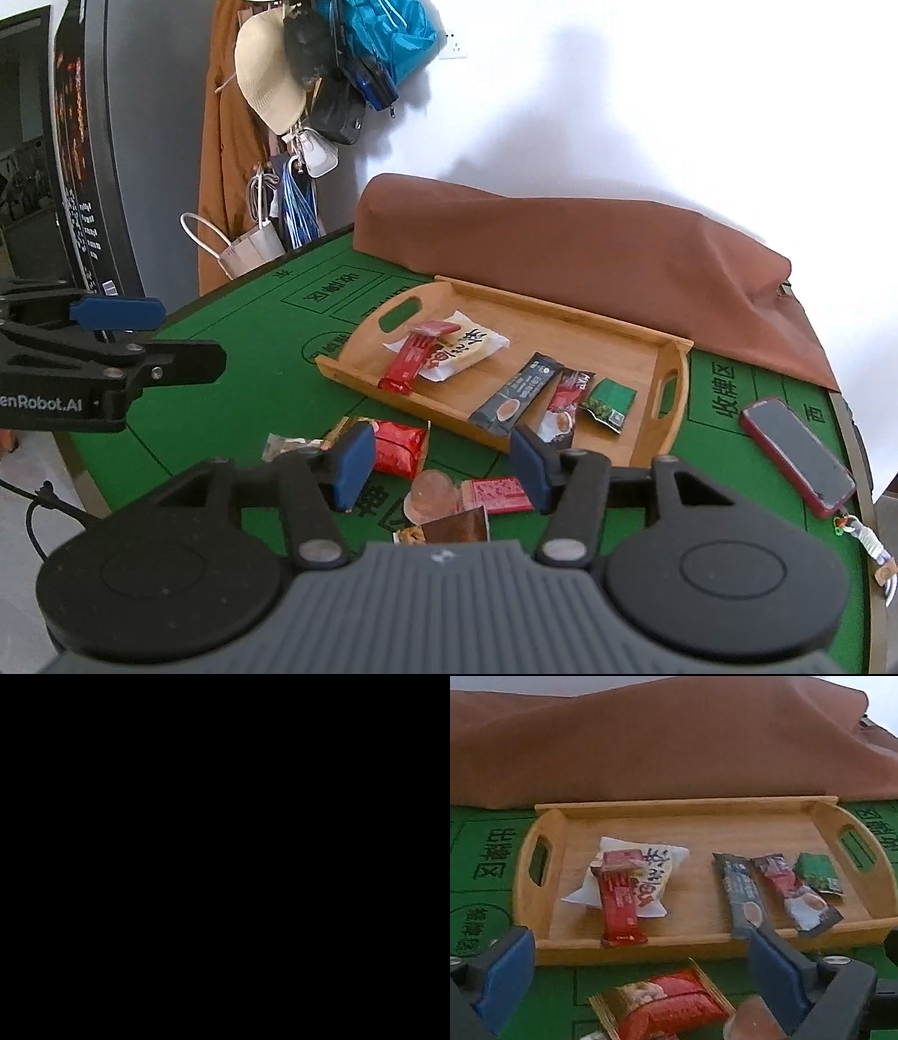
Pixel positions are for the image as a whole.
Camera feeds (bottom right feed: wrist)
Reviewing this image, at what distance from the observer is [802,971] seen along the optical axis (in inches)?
4.39

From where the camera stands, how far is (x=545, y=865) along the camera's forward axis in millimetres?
529

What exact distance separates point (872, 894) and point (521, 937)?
41.2cm

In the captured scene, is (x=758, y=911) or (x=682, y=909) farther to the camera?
(x=682, y=909)

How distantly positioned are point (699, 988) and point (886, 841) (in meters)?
0.354

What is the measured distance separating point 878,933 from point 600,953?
244mm

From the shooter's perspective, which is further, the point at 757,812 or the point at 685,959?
the point at 757,812

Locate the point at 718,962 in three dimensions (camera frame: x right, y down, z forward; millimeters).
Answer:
(38, 89, 425)

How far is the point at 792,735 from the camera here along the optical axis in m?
0.705

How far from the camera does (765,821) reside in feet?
1.999

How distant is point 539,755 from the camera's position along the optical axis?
64.4 centimetres

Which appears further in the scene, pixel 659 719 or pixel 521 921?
pixel 659 719

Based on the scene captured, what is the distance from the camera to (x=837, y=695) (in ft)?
2.781

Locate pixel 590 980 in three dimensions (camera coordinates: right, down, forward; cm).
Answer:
(-6.7, 10.1, 40.5)

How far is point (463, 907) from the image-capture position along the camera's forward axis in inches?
18.91

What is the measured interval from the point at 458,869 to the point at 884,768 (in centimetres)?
58.0

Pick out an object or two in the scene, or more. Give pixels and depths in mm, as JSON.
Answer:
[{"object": "red-white sachet", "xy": [795, 899], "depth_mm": 440}, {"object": "red packet", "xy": [662, 1007], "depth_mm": 342}, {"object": "jelly cup", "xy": [754, 1028], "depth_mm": 344}, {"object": "brown cloth", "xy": [649, 739], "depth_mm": 669}, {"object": "white packet", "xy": [649, 871], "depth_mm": 471}, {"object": "red bar", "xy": [621, 909], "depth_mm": 416}]

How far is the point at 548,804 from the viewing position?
0.607 meters
